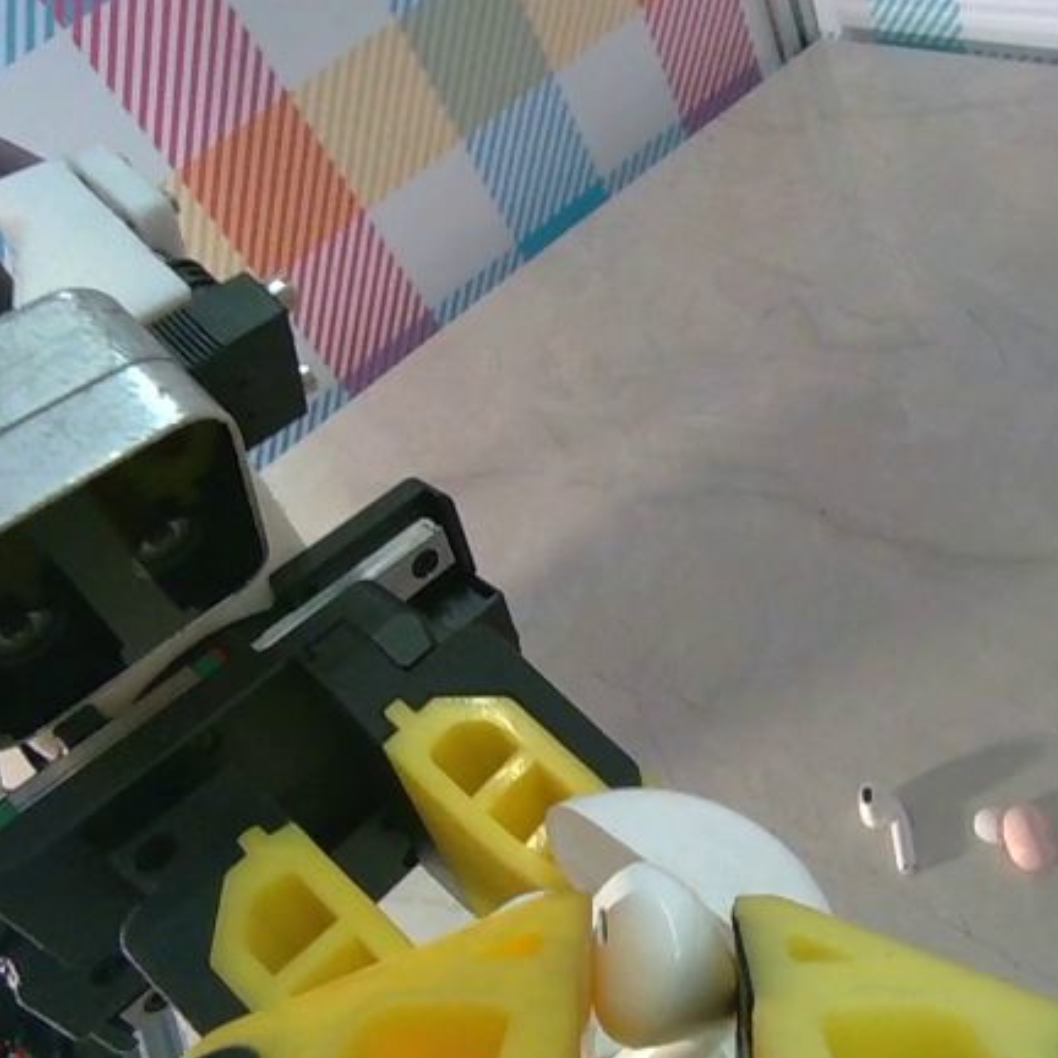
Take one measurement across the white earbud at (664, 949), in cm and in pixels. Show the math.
True size: about 1.5 cm
Endpoints: (664, 873), (664, 1044)
Size in the image = 1044 - 873 = 171 px
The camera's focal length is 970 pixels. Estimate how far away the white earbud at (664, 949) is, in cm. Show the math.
Depth = focal length * true size / size in the image = 970 * 1.5 / 171 = 8.5 cm
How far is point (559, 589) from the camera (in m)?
0.48
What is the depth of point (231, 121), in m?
0.60
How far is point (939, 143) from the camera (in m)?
0.60
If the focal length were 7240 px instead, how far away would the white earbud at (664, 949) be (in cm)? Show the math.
Depth = focal length * true size / size in the image = 7240 * 1.5 / 171 = 63.5 cm
